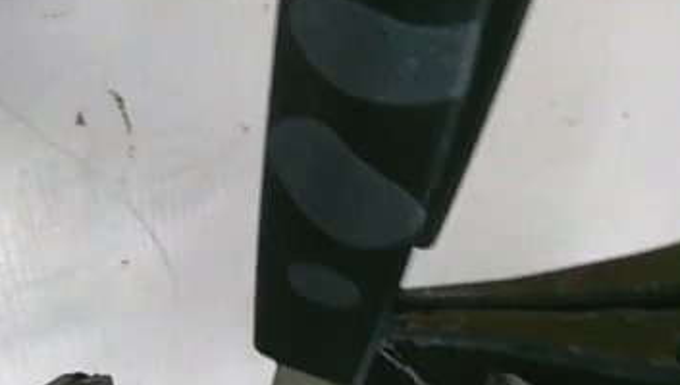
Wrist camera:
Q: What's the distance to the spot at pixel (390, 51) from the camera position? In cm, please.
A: approx. 9.5 centimetres
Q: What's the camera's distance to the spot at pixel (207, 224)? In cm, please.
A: approx. 34.4 centimetres
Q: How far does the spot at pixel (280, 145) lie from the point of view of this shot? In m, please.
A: approx. 0.109 metres
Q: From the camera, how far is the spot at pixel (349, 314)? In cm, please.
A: approx. 12.8 centimetres
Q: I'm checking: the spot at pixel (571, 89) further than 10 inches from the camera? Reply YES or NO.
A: YES
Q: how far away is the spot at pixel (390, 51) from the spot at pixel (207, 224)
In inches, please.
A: approx. 10.1 inches
